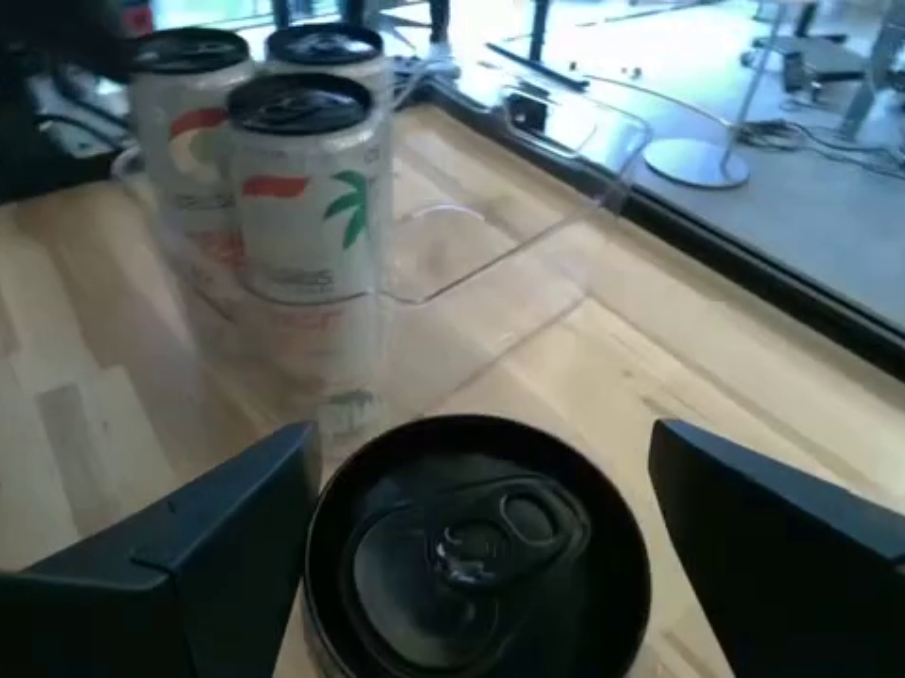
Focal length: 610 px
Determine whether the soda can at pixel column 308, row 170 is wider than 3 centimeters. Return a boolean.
true

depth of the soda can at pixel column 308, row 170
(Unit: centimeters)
approx. 20.5 centimeters

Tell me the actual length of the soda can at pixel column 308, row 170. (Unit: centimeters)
approx. 8.6 centimeters

